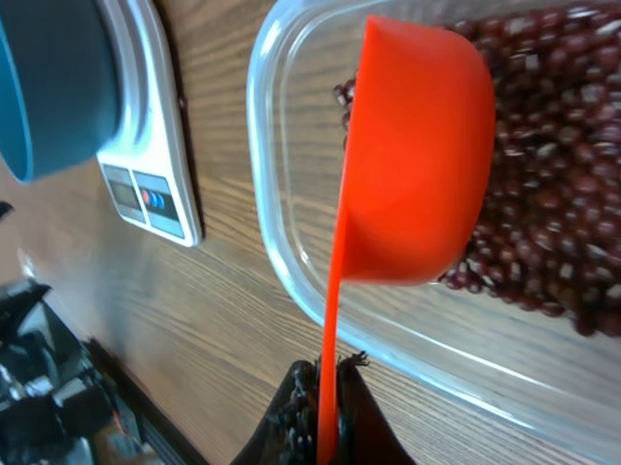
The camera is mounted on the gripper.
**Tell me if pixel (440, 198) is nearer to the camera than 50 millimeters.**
no

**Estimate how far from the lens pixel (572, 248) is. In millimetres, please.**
123

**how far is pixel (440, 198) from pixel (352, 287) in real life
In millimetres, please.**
154

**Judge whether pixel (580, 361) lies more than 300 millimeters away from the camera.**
no

